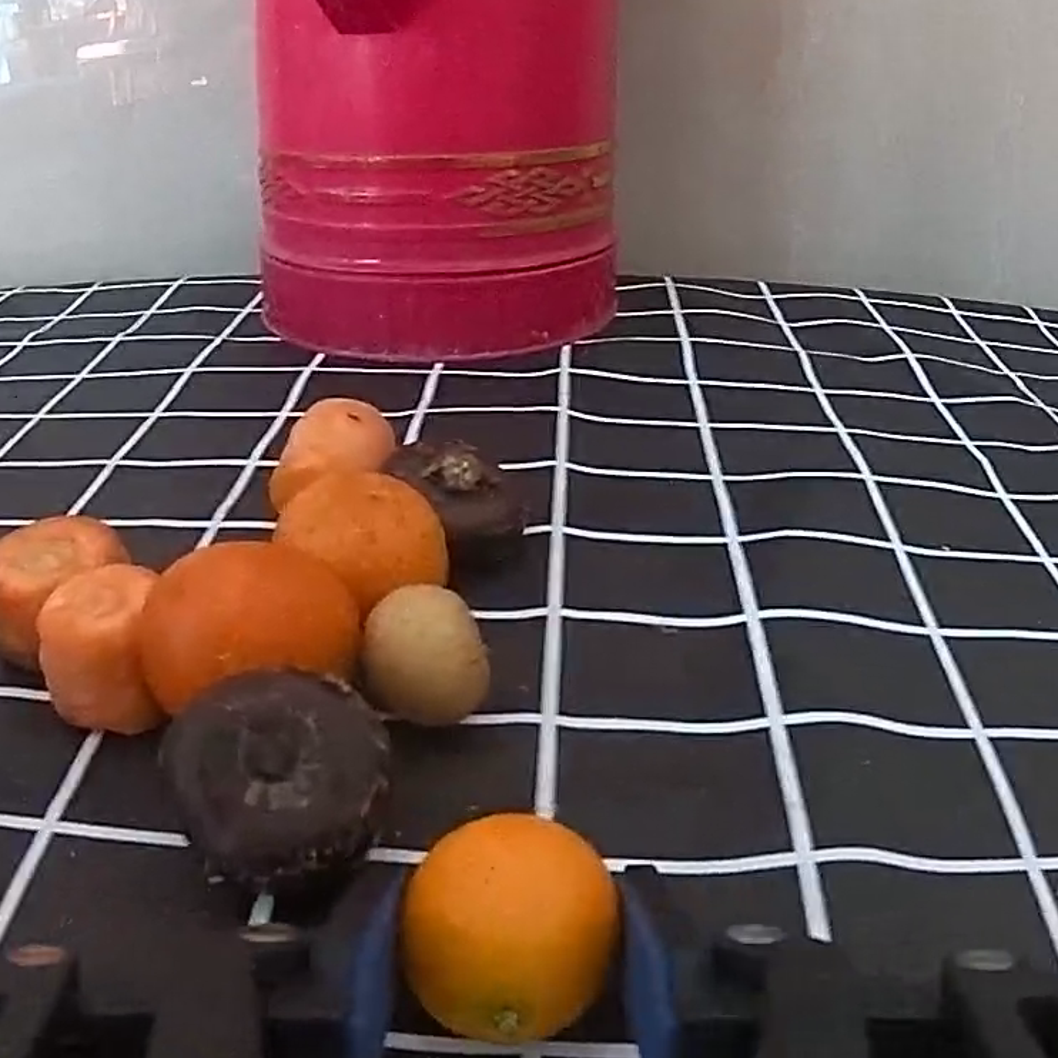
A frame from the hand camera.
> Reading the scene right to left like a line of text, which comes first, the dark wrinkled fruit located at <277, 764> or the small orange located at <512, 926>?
the small orange
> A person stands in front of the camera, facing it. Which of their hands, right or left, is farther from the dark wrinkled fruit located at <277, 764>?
left
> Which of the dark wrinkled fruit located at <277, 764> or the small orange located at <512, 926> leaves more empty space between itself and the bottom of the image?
the dark wrinkled fruit
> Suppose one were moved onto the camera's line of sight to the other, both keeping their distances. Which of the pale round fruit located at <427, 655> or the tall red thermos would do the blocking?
the pale round fruit
